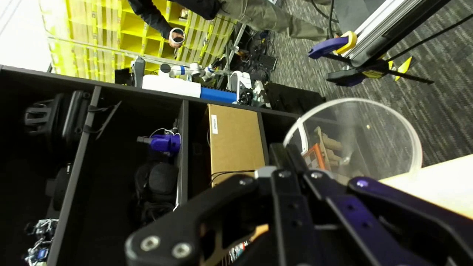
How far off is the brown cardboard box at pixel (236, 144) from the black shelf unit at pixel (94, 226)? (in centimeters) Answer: Around 75.8 cm.
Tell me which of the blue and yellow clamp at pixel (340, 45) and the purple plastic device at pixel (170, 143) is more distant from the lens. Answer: The purple plastic device.
